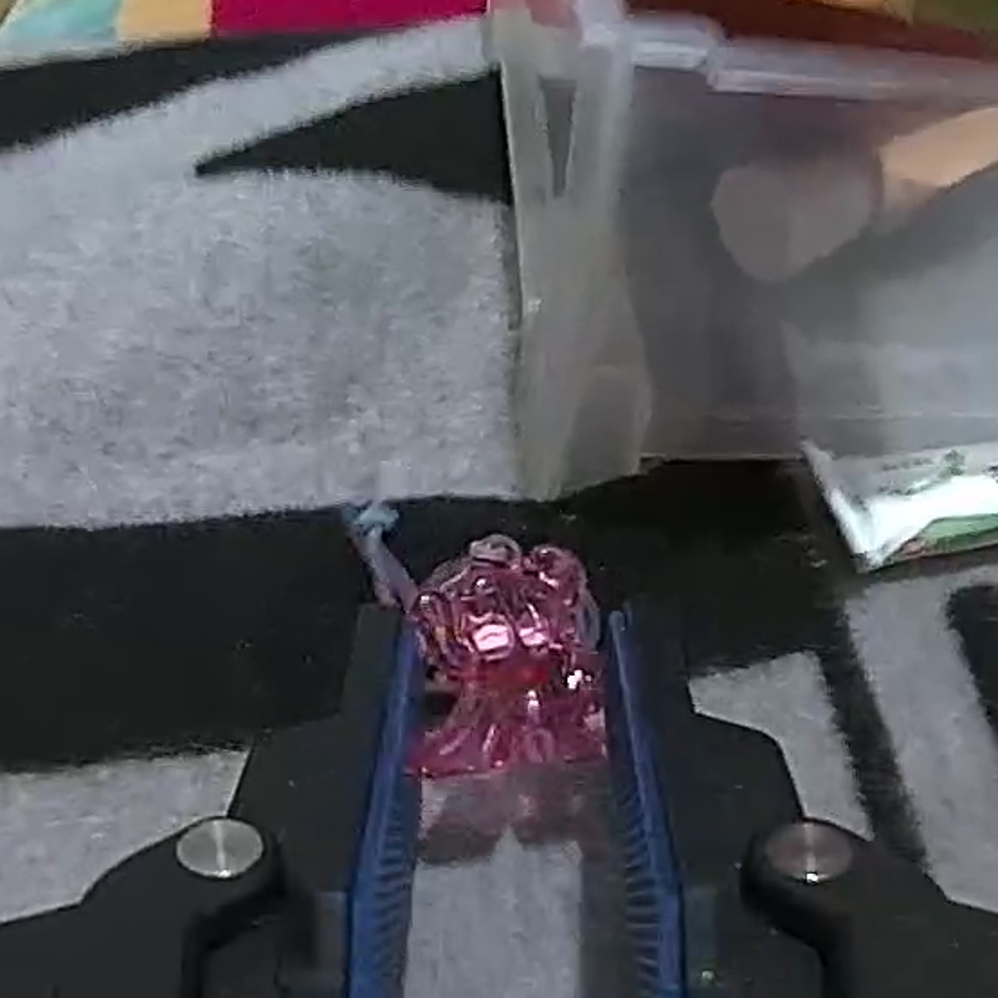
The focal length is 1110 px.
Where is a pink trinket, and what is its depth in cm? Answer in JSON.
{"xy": [507, 687], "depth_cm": 11.4}
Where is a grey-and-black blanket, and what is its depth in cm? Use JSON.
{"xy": [89, 353], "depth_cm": 17.2}
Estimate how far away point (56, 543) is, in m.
0.15
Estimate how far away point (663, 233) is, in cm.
13.1
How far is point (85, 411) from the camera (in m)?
0.16
